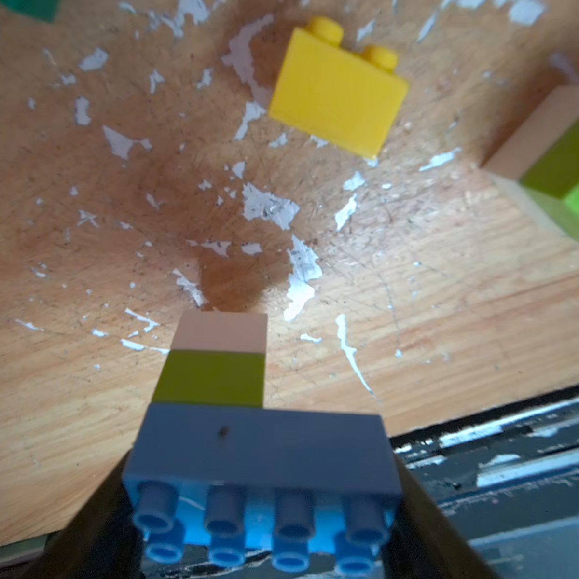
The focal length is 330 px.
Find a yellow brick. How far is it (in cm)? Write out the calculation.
Pixel: (339, 93)
Edge pixels: (284, 61), (398, 110)
Apparent span = sqrt((398 - 284)^2 + (110 - 61)^2) = 124 px
Actual span ≈ 3.2 cm
Depth = focal length * actual span / apparent span = 330 * 3.2 / 124 = 8.5 cm
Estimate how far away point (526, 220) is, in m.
0.130
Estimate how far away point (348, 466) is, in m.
0.071
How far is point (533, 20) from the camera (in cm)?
10.1
